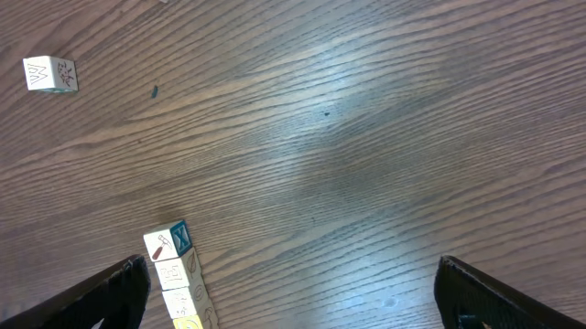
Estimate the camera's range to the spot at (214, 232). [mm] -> 312 mm
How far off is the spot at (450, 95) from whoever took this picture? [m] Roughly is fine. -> 0.26 m
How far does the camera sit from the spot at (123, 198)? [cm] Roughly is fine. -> 32 cm
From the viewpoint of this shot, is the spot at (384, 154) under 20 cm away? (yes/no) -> no
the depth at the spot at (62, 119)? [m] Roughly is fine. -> 0.32 m
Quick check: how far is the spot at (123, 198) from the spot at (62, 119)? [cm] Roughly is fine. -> 11 cm
